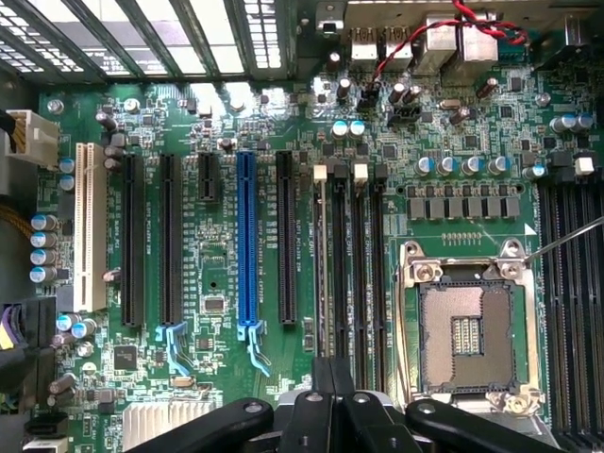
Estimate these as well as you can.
The processor socket @ [467, 321] is at a depth of 20.0 centimetres.
From where the picture was taken, the point at [98, 88] is about 20.6 centimetres away.
From where the picture was taken, the point at [588, 324] is about 20.0 centimetres away.
The distance separating the point at [428, 371] and the processor socket @ [467, 321] is roughly 3.4 centimetres.
